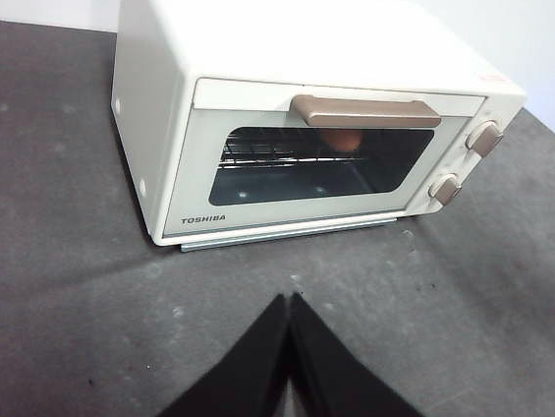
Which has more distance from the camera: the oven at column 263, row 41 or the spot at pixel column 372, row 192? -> The spot at pixel column 372, row 192.
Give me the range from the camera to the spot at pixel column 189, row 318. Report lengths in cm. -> 38.8 cm.
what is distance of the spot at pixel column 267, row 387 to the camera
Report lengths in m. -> 0.087 m.
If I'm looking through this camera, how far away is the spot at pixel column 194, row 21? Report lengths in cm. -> 32.6 cm.
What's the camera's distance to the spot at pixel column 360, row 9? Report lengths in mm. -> 467 mm.
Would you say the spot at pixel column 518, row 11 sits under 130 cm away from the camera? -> Yep.
